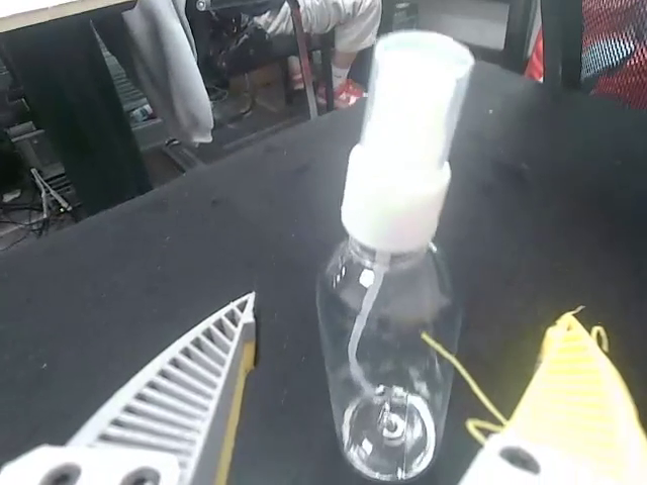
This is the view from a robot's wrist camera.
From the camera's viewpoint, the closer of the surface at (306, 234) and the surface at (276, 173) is the surface at (306, 234).
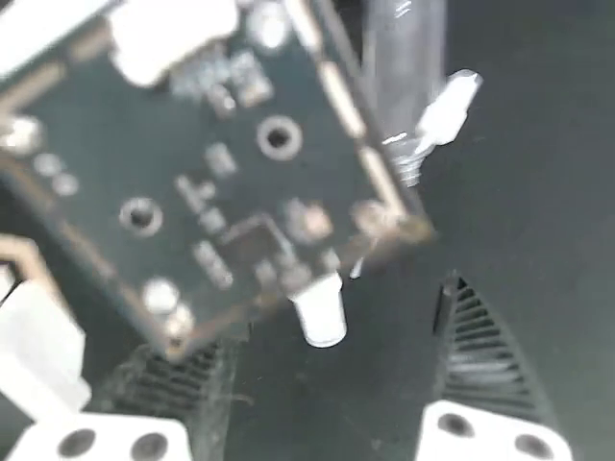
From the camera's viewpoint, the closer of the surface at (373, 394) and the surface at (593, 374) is the surface at (373, 394).
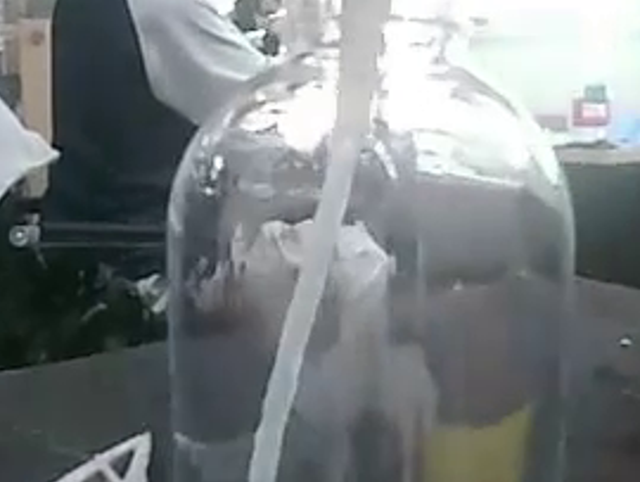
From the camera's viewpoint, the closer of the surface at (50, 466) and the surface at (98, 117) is the surface at (50, 466).
